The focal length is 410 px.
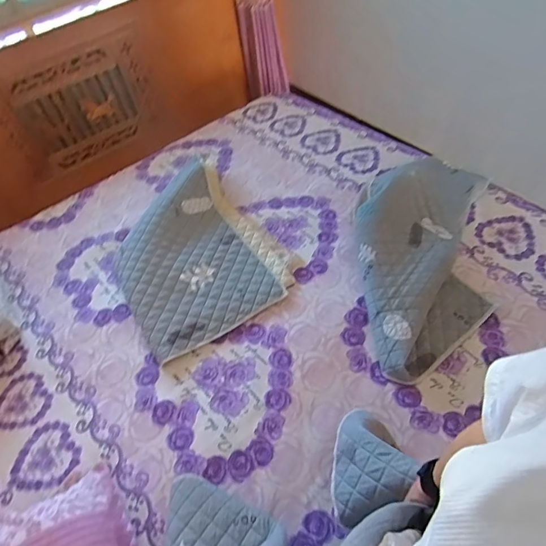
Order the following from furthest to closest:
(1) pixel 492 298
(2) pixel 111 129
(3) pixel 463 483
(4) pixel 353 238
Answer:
(2) pixel 111 129
(4) pixel 353 238
(1) pixel 492 298
(3) pixel 463 483

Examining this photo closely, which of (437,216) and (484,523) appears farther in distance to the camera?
(437,216)

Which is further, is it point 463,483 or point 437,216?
point 437,216

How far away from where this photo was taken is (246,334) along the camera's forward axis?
125.8 cm

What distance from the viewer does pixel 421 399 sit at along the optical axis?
42.51 inches

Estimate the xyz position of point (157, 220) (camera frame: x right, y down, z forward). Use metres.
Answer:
(-0.413, -0.189, 1.472)

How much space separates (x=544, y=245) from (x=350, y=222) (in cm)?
66.1

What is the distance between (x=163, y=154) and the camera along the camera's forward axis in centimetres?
202.7

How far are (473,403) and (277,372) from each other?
51.9 cm

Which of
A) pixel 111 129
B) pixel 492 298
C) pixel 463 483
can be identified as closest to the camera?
pixel 463 483

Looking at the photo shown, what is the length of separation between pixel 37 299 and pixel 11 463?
0.58 metres

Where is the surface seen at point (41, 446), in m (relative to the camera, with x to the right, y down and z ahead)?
(-0.626, 0.469, 1.116)

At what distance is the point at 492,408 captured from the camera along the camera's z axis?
39.8cm

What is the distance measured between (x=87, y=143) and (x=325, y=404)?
219.8 centimetres

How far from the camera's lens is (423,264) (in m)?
1.28

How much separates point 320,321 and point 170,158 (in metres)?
1.22

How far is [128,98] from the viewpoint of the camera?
2.52 meters

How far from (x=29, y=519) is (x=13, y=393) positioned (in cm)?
48.1

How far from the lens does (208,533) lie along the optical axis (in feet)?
2.82

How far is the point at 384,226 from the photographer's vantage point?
4.681 ft

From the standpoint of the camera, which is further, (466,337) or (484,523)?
(466,337)

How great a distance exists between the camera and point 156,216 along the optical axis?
147.8 cm

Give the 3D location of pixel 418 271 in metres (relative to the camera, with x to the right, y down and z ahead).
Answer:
(0.444, -0.004, 1.258)
